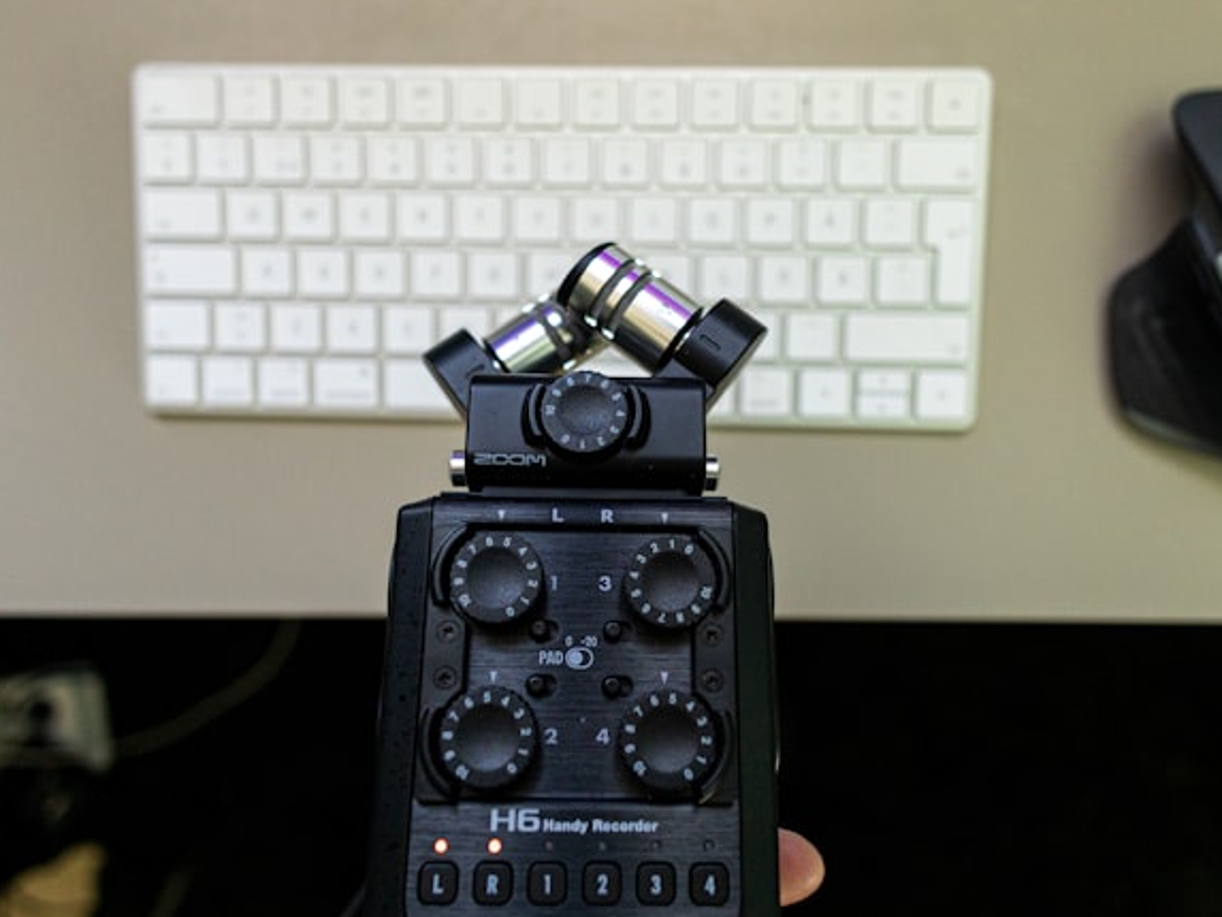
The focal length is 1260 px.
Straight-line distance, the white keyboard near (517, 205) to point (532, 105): 0.033 metres.
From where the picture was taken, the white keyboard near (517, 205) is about 0.422 metres away.
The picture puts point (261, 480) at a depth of 0.437 metres.
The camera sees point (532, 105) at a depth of 0.419 metres.
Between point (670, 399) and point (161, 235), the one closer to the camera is point (670, 399).
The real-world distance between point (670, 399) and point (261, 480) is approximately 0.177 metres.
